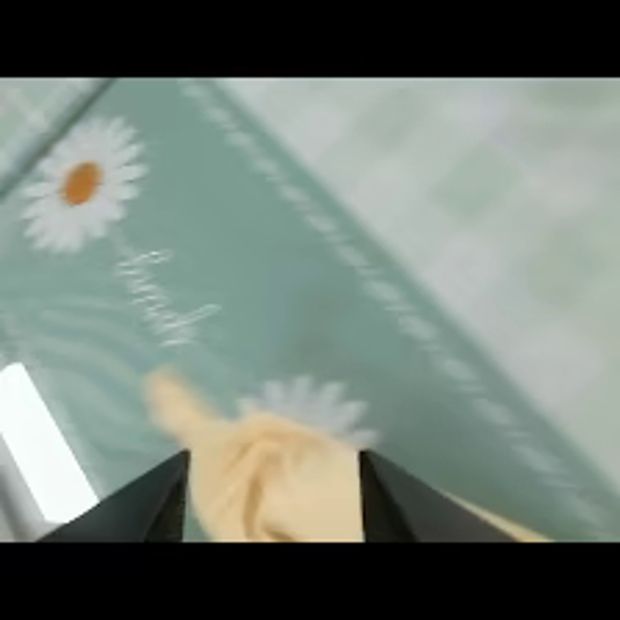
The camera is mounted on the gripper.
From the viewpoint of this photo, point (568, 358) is 32 cm away.
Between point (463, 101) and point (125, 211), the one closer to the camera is point (463, 101).
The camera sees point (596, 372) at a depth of 32 cm.
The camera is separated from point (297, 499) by 36 cm.
